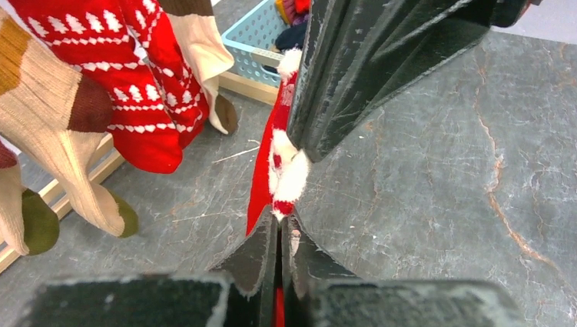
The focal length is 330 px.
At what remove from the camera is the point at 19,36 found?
0.20 meters

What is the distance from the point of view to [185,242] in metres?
0.36

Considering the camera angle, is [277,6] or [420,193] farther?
[277,6]

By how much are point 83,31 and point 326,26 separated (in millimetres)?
220

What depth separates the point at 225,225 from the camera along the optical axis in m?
0.36

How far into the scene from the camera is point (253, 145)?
43.0 cm

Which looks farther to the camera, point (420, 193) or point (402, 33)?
point (420, 193)

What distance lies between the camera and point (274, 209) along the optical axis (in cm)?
12.8

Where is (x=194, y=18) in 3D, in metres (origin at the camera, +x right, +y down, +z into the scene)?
(-0.092, -0.142, 0.326)

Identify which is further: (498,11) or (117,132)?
(117,132)

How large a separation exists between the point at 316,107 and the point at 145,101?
0.736ft

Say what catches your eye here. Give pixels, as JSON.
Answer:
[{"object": "red sock", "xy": [264, 178]}]

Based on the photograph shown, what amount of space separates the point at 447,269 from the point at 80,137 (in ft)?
1.08

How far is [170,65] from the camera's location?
0.28 meters

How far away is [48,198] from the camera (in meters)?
0.38

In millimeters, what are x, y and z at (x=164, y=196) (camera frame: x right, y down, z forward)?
(-150, 40, 401)

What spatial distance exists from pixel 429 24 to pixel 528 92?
41.9 centimetres

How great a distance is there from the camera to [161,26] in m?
0.27
